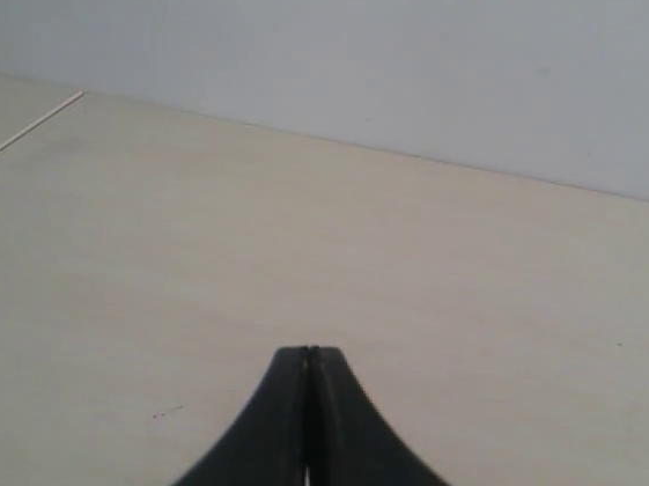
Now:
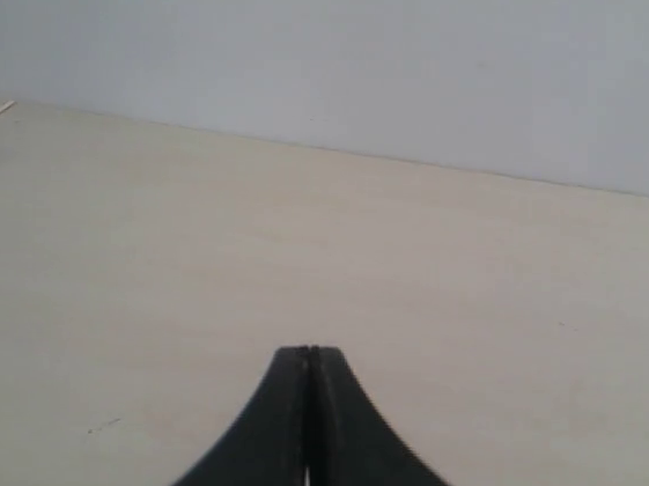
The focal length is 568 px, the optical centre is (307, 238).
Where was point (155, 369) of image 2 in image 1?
[215, 361]
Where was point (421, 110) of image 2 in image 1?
[485, 118]
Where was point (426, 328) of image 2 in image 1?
[480, 341]
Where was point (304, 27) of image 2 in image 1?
[372, 30]
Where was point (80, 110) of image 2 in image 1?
[149, 102]
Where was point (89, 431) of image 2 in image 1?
[153, 416]
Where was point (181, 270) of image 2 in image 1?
[240, 266]
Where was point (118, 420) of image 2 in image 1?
[180, 408]
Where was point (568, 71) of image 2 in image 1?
[643, 85]
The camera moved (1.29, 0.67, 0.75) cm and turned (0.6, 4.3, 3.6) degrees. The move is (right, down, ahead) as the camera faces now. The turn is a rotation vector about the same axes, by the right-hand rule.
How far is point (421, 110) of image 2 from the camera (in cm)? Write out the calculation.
Match in image 1: (485, 118)
Lens distortion: small
Without the rotation = (485, 118) rotated by (-0.6, -4.3, -3.6) degrees = (431, 117)
Parallax in x = 431 - 421 = 10 px
Pixels from centre = 431 - 307 = 124 px
Depth = (focal length * move right - pixels from centre * move ahead) / parallax = (568 * 1.29 - 124 * 0.75) / 10 = (732.72 - 93) / 10 = 639.72 / 10 = 64.0 cm
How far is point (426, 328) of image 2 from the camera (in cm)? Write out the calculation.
Match in image 1: (480, 341)
Lens distortion: small
Without the rotation = (480, 341) rotated by (-0.6, -4.3, -3.6) degrees = (441, 335)
Parallax in x = 441 - 426 = 15 px
Pixels from centre = 441 - 307 = 134 px
Depth = (focal length * move right - pixels from centre * move ahead) / parallax = (568 * 1.29 - 134 * 0.75) / 15 = (732.72 - 100.5) / 15 = 632.22 / 15 = 42.1 cm
